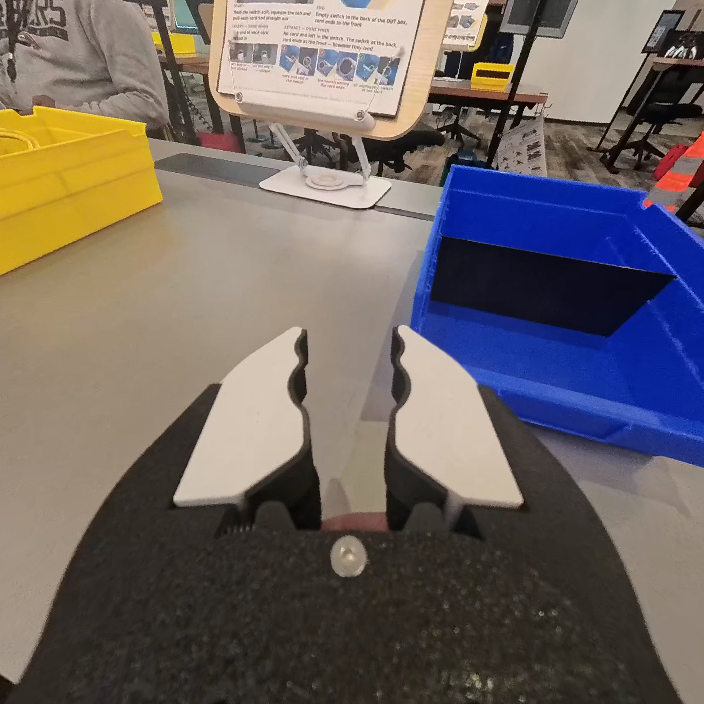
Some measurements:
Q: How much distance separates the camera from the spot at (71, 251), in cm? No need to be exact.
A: approximately 37 centimeters
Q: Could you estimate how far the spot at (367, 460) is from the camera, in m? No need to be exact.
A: approximately 0.21 meters
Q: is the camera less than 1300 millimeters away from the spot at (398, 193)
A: yes
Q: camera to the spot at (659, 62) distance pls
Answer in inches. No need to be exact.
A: approximately 107 inches
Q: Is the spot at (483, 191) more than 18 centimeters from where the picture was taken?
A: yes
